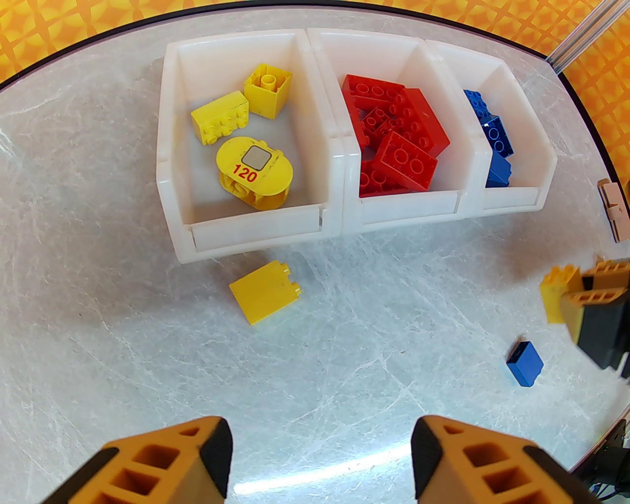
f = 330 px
- depth of the bins located at (404, 208)
A: 246 millimetres
B: 121 millimetres
- A: 246 millimetres
- State the lateral offset of the bins located at (404, 208) with respect to the gripper tips.
A: 83 millimetres to the right
B: 83 millimetres to the left
- A: 83 millimetres to the right
